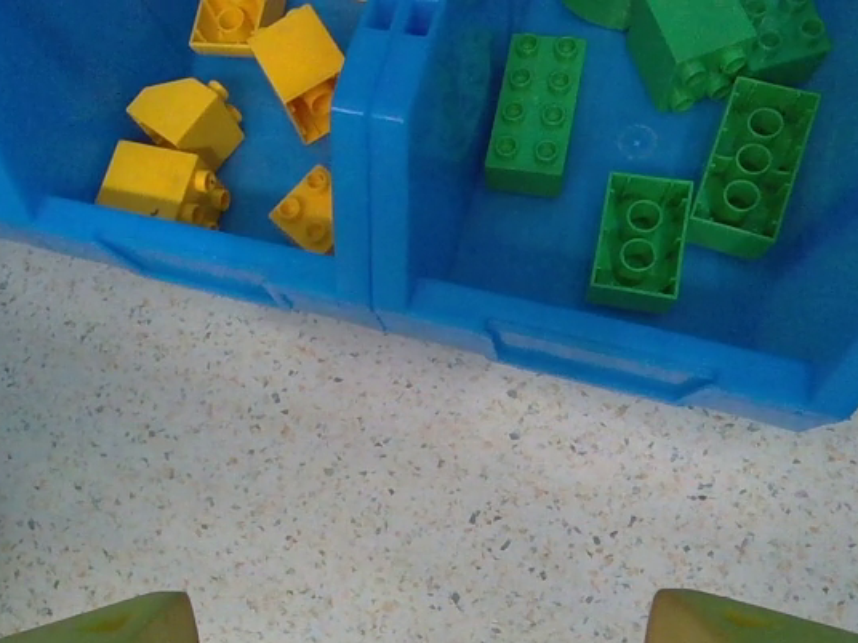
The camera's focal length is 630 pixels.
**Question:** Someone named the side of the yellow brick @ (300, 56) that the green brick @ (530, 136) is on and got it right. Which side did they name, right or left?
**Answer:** Right.

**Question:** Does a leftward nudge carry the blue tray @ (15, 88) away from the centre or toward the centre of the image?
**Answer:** Away from the centre.

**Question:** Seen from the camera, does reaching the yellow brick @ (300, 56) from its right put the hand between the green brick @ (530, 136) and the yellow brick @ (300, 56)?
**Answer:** Yes.

